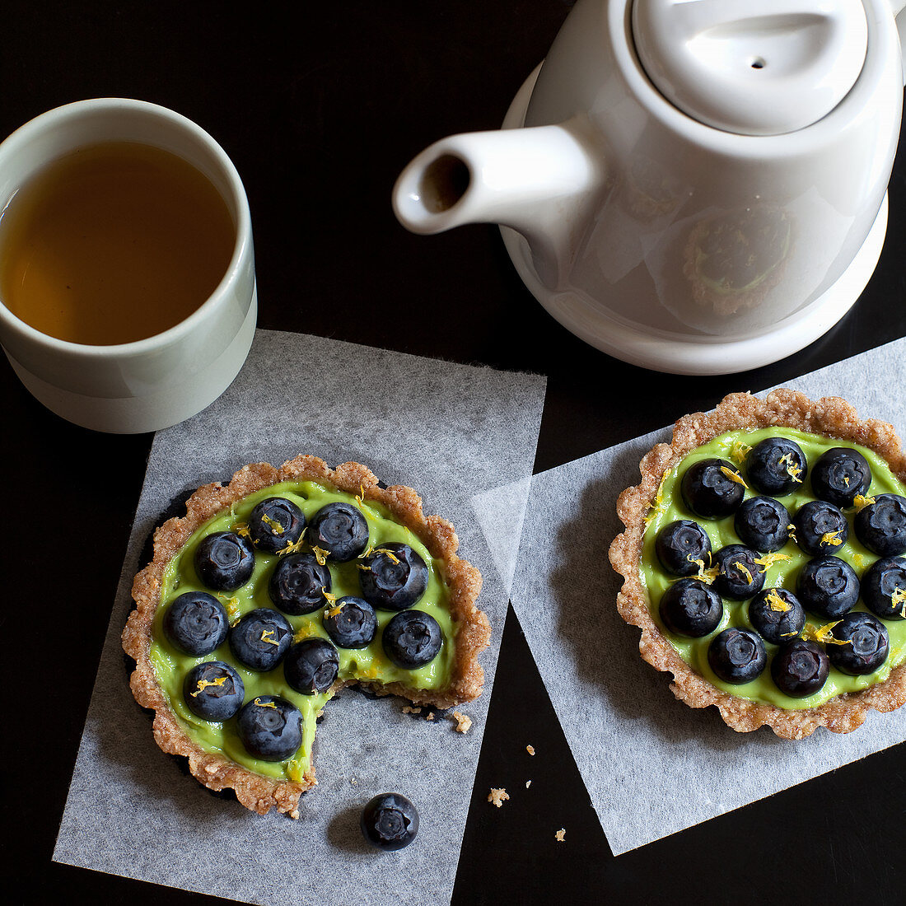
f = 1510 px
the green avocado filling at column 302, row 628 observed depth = 0.399 m
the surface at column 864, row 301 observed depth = 0.439 m
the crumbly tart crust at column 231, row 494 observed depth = 0.409 m
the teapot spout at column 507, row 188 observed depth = 0.349 m
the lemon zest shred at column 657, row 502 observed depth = 0.411 m
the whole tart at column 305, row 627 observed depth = 0.399 m
